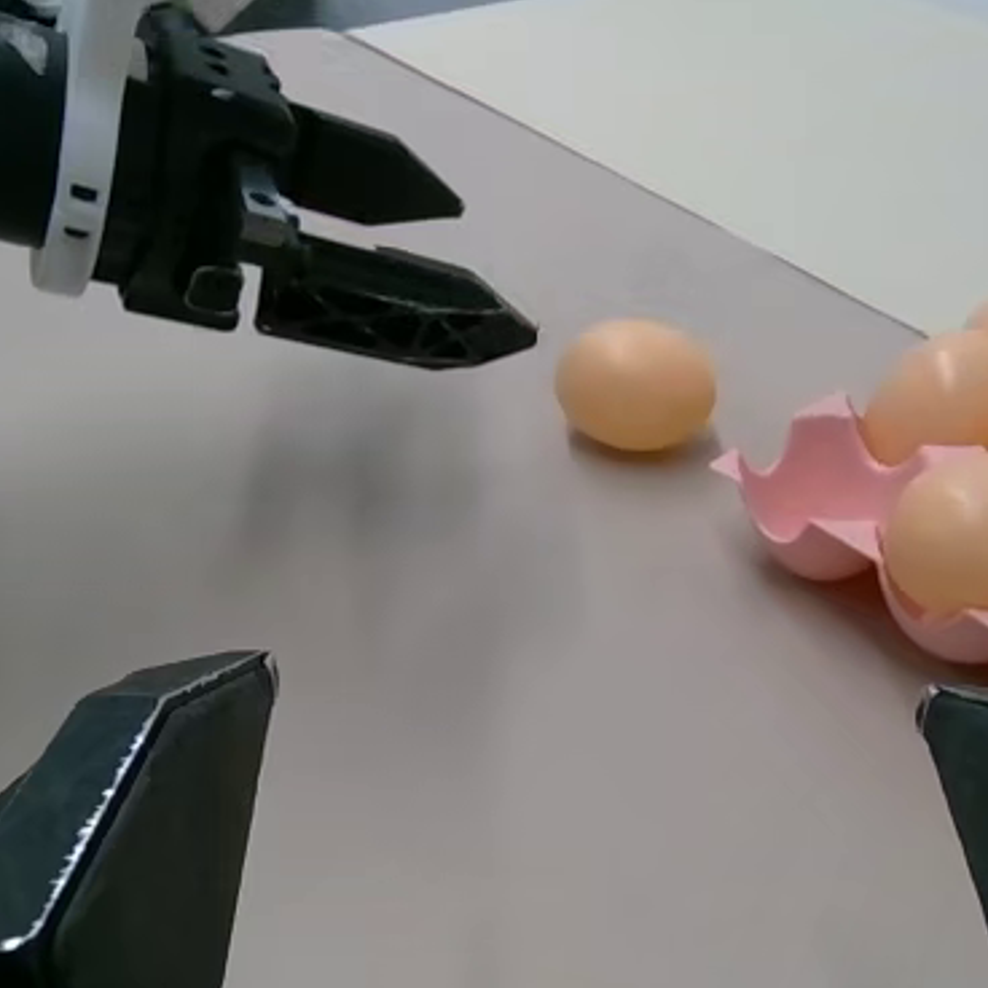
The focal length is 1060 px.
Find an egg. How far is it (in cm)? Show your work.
Location: (637, 385)
Endpoints: (554, 387), (715, 387)
Span in pixels = 715 - 554 = 161 px
Real span ≈ 4.9 cm
Distance = focal length × real span / span in pixels = 1060 × 4.9 / 161 = 32.3 cm
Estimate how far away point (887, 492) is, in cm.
28.7
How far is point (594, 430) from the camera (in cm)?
32.3
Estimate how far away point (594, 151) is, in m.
0.540
